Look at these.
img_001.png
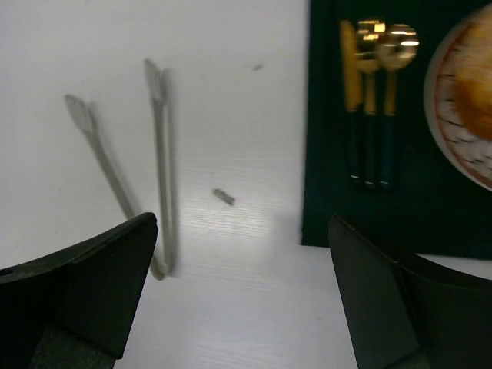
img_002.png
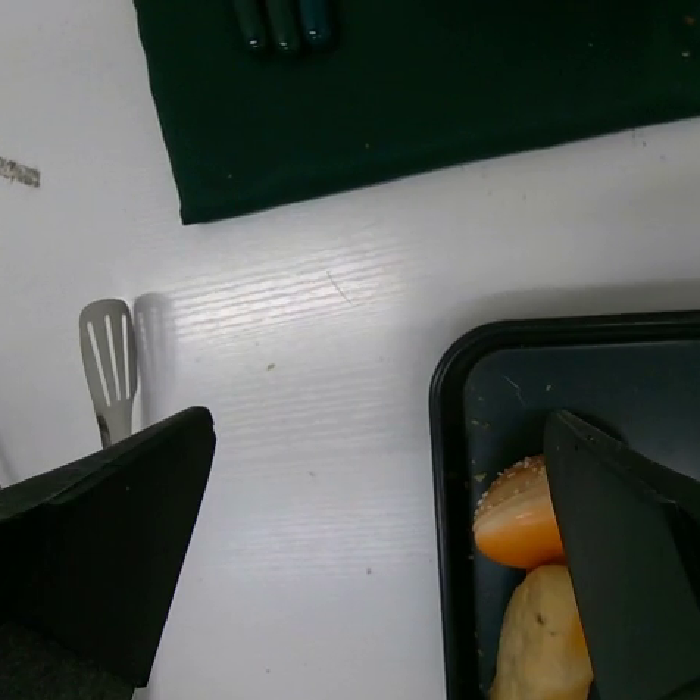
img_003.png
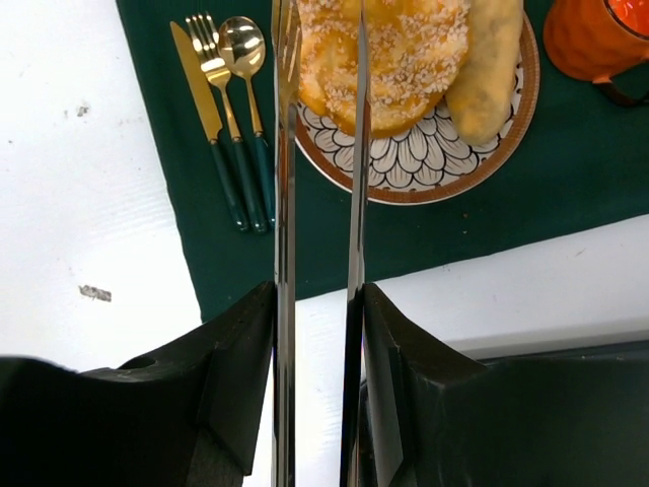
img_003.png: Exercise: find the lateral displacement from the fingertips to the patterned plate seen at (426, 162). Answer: Just about 83 millimetres right.
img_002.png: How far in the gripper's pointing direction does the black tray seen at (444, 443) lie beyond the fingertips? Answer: 63 millimetres forward.
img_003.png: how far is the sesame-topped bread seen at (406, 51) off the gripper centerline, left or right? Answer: 49 millimetres right to line up with the sesame-topped bread seen at (406, 51).
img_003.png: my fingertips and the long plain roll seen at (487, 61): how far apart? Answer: Distance is 227 millimetres.
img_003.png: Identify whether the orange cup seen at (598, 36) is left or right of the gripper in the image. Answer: I'm going with right.
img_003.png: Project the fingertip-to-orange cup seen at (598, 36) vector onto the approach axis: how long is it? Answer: 213 millimetres ahead.
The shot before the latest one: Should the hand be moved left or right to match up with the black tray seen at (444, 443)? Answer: Easy: right.
